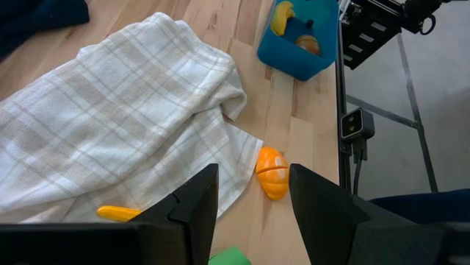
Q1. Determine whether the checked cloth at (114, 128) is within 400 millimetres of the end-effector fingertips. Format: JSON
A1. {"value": true}

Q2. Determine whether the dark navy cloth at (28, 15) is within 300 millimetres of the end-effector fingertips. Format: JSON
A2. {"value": false}

